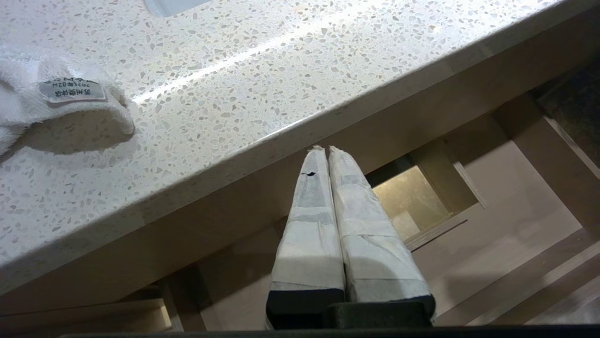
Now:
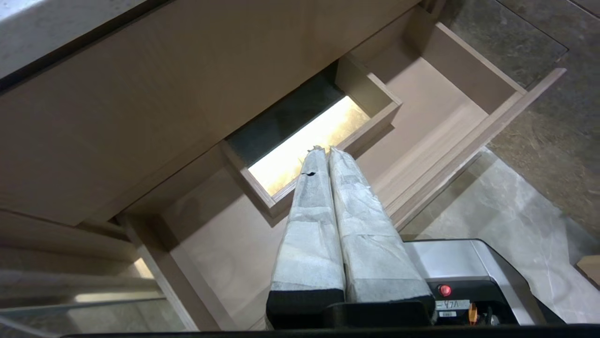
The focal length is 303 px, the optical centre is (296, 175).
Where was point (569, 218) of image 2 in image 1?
out of view
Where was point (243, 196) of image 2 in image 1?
hidden
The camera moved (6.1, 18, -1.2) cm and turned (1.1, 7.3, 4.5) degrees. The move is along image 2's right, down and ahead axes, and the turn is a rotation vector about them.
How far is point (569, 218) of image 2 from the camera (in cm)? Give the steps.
Match in image 1: out of view, so can't triangulate
Estimated depth: about 96.8 cm
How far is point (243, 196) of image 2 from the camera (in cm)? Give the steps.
Match in image 1: hidden, so can't triangulate
Estimated depth: about 72.9 cm
